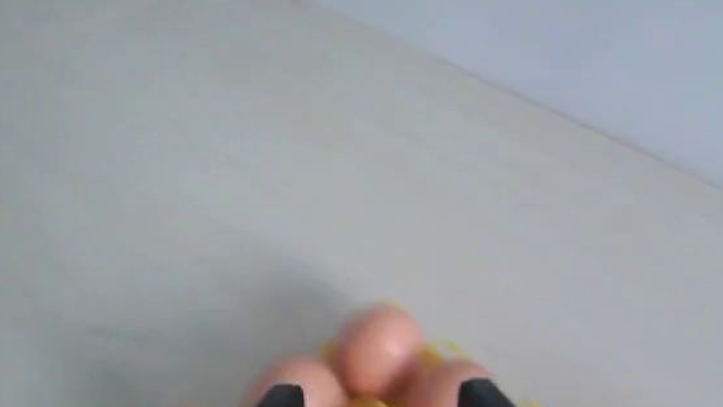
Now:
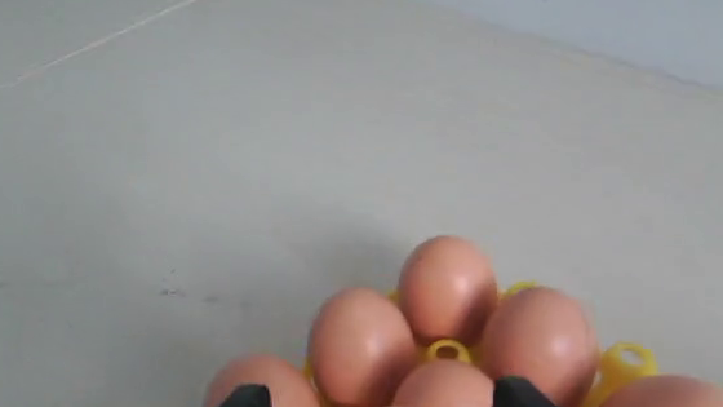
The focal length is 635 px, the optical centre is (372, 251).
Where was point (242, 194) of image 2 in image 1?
[170, 215]
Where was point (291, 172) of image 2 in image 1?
[220, 194]
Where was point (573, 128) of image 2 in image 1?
[489, 166]
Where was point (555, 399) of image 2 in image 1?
out of view
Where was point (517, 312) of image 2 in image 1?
[439, 384]
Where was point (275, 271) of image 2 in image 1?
[207, 303]
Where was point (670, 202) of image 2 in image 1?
[569, 248]
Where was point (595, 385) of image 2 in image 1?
out of view
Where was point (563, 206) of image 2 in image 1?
[477, 247]
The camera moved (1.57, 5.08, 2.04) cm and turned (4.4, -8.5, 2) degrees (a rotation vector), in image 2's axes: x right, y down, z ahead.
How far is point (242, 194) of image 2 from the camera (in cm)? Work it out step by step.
In image 1: (170, 215)
Lens distortion: small
With the camera's turn undone = (170, 215) rotated by (-4.4, 8.5, -2) degrees = (270, 269)
Parallax in y = 269 - 194 = 75 px
Pixels from centre = 269 - 251 = 18 px
Depth = (focal length * move down - pixels from centre * move ahead) / parallax = (635 * 5.08 - 18 * 2.04) / 75 = (3225.8 - 36.72) / 75 = 3189.08 / 75 = 42.5 cm
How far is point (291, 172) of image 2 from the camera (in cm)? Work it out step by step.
In image 1: (220, 194)
Lens distortion: small
With the camera's turn undone = (220, 194) rotated by (-4.4, 8.5, -2) degrees = (316, 247)
Parallax in y = 247 - 172 = 75 px
Pixels from centre = 247 - 251 = -4 px
Depth = (focal length * move down - pixels from centre * move ahead) / parallax = (635 * 5.08 - (-4) * 2.04) / 75 = (3225.8 - (-8.16)) / 75 = 3233.96 / 75 = 43.1 cm
